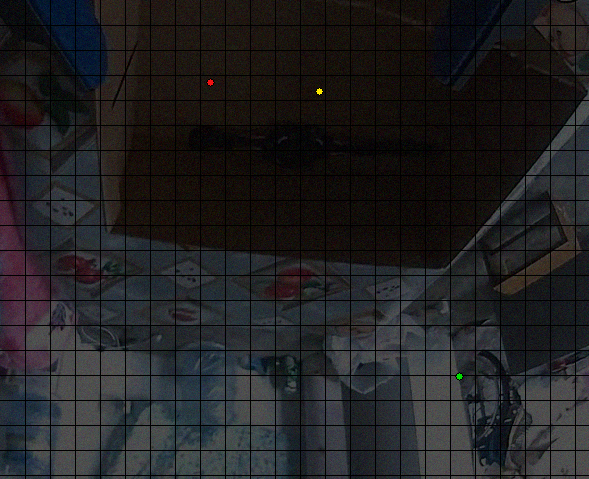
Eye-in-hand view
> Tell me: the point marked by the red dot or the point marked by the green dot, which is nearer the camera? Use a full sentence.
In the comparison between the point marked by the red dot and the point marked by the green dot, the closer to the camera is the point marked by the red dot.
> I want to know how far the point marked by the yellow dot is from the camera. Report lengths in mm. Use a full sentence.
Relative to the camera, the point marked by the yellow dot sits at a depth of 312 mm.
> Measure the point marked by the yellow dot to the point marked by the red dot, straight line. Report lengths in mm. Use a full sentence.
The straight-line distance between the point marked by the yellow dot and the point marked by the red dot is 78 mm.
